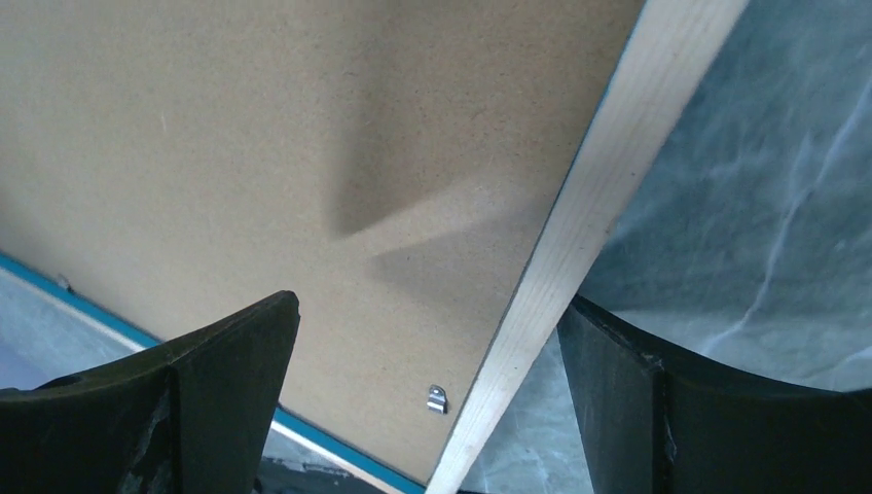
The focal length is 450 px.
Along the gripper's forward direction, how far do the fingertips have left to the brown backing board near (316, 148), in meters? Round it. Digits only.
0.04
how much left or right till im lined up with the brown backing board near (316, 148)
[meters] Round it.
left: 0.04
